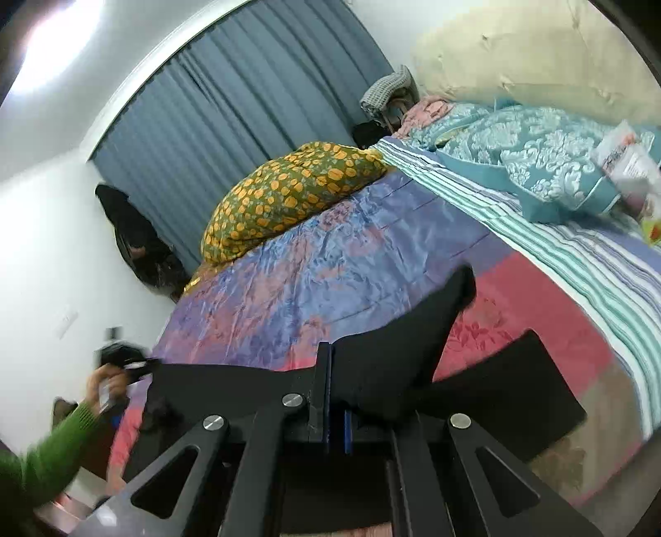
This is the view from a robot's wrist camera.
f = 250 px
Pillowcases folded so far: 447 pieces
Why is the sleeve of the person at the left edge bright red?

It's green, not red.

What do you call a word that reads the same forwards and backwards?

A palindrome

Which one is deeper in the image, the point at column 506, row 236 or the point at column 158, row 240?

the point at column 158, row 240

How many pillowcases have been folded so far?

So far, 447 pillowcases have been folded.

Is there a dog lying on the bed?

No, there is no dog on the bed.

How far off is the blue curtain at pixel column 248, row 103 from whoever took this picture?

around 173.7 cm

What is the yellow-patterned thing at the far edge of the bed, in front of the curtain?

A pillow

